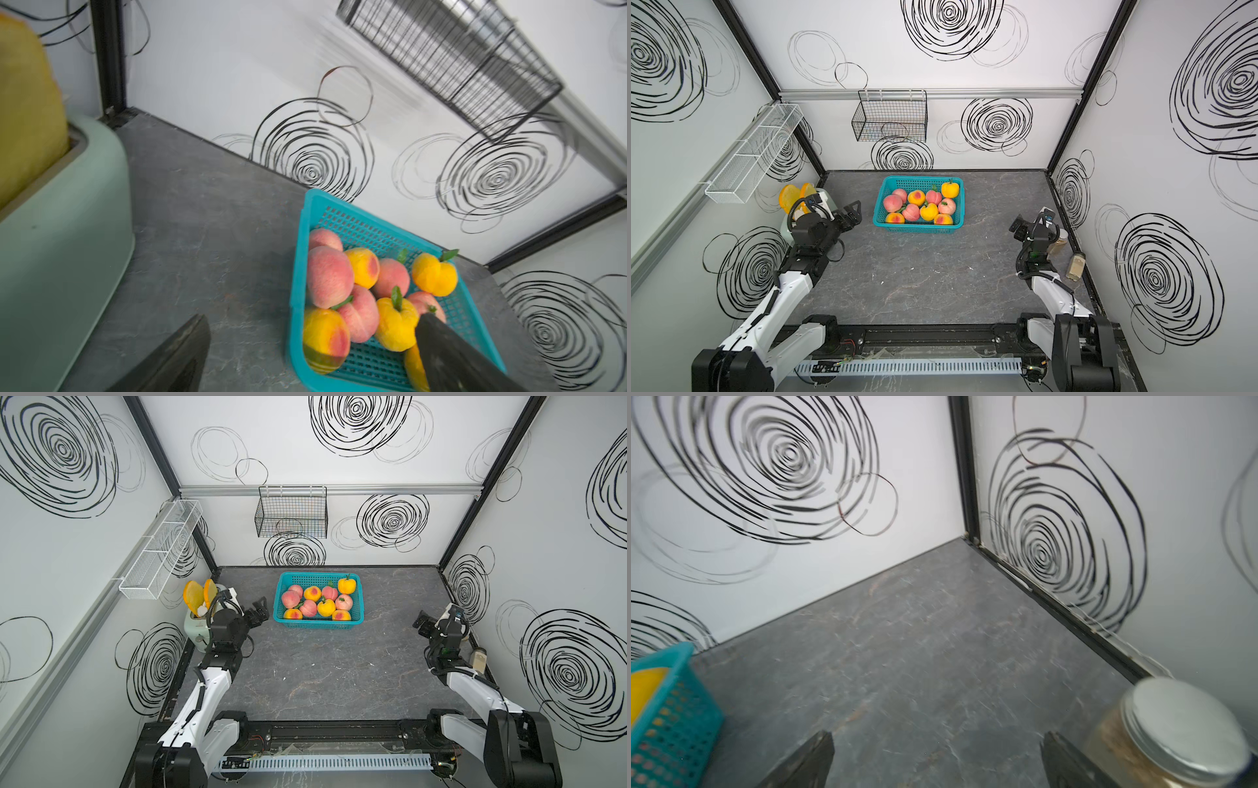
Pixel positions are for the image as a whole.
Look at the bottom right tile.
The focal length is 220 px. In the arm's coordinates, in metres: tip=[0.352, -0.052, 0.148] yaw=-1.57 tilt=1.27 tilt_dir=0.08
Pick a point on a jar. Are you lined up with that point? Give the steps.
Jar: at (1180, 732)
Spot straight below the gripper: (981, 776)
Gap right in the image ≈ 0.110 m
Gap up in the image ≈ 0.000 m
Image right, in the arm's axes = (cos(yaw), sin(yaw)) = (cos(-1.57), sin(-1.57)) = (0.001, -1.000)
Image up, in the arm's axes = (-sin(yaw), cos(yaw)) = (1.000, 0.001)
Move = gap right × image right + gap up × image up = 0.110 × (0.001, -1.000) + 0.000 × (1.000, 0.001) = (0.000, -0.110) m
New position = tip + move = (0.352, -0.052) + (0.000, -0.110) = (0.352, -0.162) m
Length of the move = √(0.000² + (-0.110)²) = 0.110 m
Lined up (within 0.02 m)? 0.110 ≥ 0.02, so no
